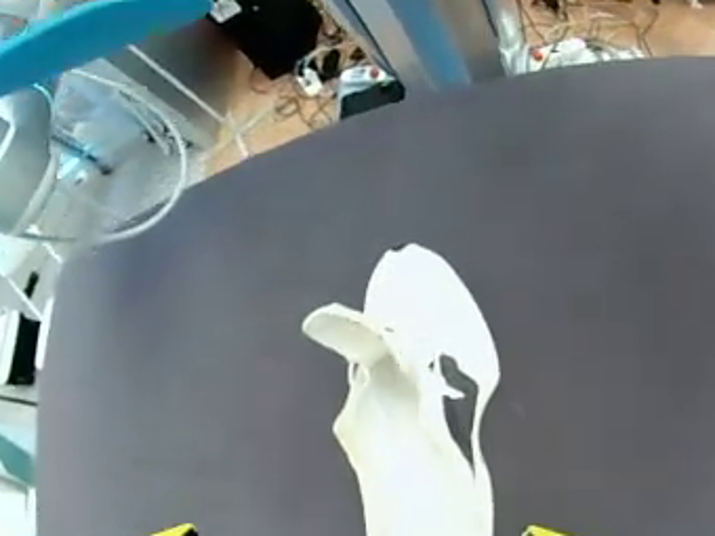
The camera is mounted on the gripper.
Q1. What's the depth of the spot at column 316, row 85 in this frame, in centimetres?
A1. It's about 194.4 centimetres away.

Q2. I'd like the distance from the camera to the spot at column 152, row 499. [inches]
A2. It's about 19.8 inches away.

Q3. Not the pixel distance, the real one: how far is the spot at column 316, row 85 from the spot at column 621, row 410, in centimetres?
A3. I get 194.3 centimetres.

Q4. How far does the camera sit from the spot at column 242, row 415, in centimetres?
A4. Roughly 48.3 centimetres.

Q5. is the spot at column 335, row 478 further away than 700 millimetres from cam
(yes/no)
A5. no

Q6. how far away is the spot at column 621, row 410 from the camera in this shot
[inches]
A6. The spot at column 621, row 410 sits about 12.1 inches away.

